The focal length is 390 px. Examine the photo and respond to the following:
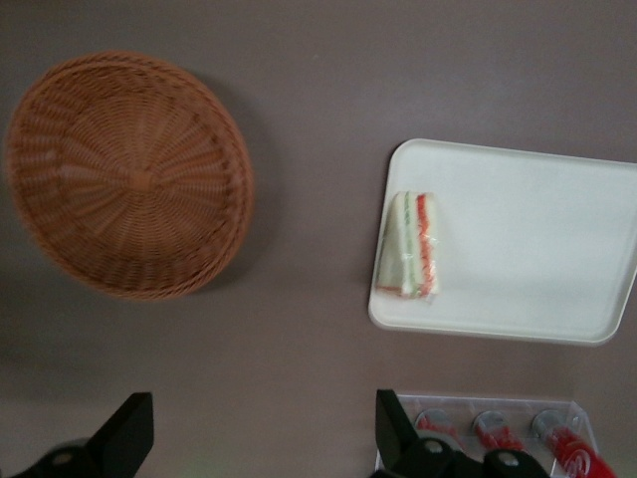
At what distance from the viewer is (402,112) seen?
49.8 cm

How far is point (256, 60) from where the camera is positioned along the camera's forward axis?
478 millimetres

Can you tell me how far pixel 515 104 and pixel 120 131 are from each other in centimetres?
50.5

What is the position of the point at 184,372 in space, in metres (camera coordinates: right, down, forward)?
(-0.207, 0.195, 0.583)

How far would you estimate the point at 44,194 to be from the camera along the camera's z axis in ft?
1.587

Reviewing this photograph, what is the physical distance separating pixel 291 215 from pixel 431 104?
0.766ft

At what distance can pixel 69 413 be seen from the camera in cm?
59.6

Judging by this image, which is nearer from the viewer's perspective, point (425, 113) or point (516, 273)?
point (425, 113)

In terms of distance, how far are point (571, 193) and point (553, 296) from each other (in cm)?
15.1

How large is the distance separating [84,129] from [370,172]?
1.206 ft

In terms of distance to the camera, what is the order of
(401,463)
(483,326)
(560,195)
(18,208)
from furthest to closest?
(483,326) → (560,195) → (18,208) → (401,463)

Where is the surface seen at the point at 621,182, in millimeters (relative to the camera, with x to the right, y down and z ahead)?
(411, -84, 525)

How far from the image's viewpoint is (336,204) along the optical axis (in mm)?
525

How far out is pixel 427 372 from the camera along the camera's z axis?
0.592 m

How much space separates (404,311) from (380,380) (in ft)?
0.396

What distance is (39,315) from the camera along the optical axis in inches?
21.85

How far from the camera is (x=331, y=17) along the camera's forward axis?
0.469 m

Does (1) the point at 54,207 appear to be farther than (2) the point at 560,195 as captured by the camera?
No

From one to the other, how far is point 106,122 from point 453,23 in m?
0.448

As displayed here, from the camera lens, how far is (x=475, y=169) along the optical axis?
0.516 metres

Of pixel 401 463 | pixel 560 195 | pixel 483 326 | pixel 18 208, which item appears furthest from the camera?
pixel 483 326

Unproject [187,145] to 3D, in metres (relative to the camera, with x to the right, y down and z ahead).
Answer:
(-0.169, -0.124, 0.486)

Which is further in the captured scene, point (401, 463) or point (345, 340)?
point (345, 340)
